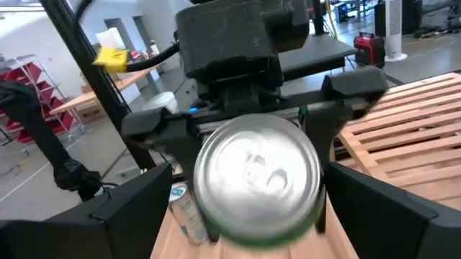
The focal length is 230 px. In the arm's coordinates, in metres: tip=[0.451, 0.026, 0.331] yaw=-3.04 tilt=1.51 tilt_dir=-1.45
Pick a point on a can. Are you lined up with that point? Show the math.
Can: at (260, 179)
Going straight down, the gripper lands at: (250, 170)
Offset right in the image ≈ 0.004 m
Offset up in the image ≈ -0.011 m
Image right, in the arm's axes = (cos(yaw), sin(yaw)) = (cos(-3.04), sin(-3.04)) = (-0.995, -0.101)
Image up, in the arm's axes = (-sin(yaw), cos(yaw)) = (0.101, -0.995)
Move = offset right · image right + offset up · image up = 0.004 · (-0.995, -0.101) + (-0.011) · (0.101, -0.995) = (-0.005, 0.011) m
Goal = tip + move = (0.451, 0.026) + (-0.005, 0.011) = (0.446, 0.037) m
Length of the move = √((-0.005)² + 0.011²) = 0.012 m
Lined up (within 0.02 m)? 0.012 < 0.02, so yes
